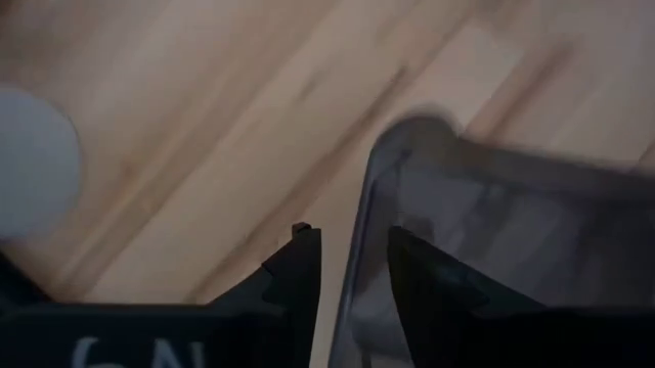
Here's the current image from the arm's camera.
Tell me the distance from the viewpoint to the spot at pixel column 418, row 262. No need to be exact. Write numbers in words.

eight centimetres

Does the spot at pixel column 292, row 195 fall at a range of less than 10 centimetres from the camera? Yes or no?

no

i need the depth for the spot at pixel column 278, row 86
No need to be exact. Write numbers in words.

twenty-one centimetres

